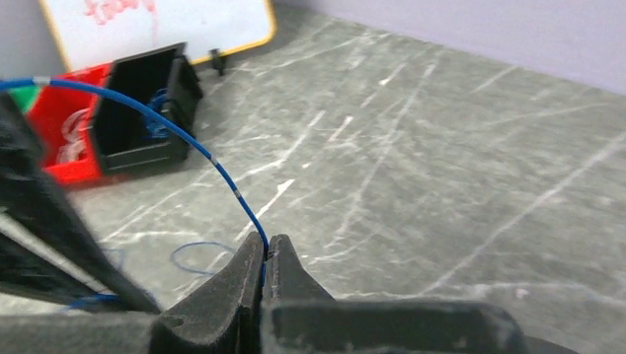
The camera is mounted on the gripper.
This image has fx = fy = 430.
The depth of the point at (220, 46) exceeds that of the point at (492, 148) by 7.6 inches.
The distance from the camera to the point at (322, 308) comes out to 1.4 inches.
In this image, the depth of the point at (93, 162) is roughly 21.5 inches.
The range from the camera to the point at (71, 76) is 24.9 inches.
